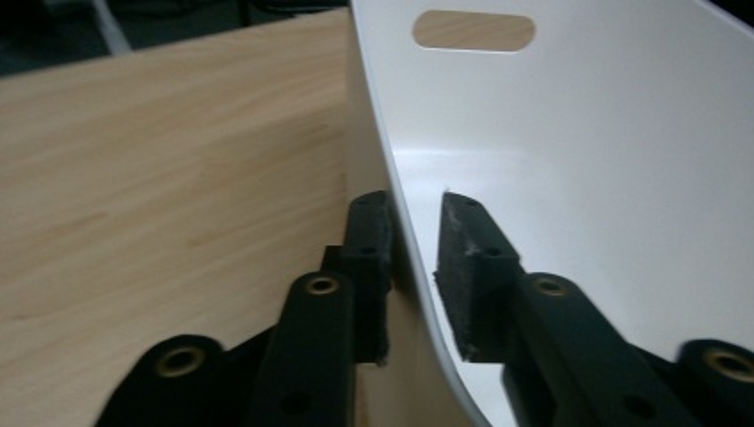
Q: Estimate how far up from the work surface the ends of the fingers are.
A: The drop is 11.7 cm.
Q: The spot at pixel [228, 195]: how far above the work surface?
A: Its height is 0.0 cm.
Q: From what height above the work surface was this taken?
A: It's 20.6 cm up.
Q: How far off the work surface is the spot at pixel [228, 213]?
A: It's 0.0 cm up.
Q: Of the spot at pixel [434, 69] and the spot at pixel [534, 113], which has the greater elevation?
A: The spot at pixel [434, 69] is higher.
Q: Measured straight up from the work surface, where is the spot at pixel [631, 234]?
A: It's 1.9 cm up.
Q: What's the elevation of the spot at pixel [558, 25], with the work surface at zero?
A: Its height is 9.8 cm.
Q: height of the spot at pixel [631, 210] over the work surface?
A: It's 2.7 cm up.
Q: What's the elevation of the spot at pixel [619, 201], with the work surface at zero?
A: Its height is 2.5 cm.
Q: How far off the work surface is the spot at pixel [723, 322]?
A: Its height is 2.9 cm.
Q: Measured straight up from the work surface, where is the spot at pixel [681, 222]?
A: It's 4.3 cm up.
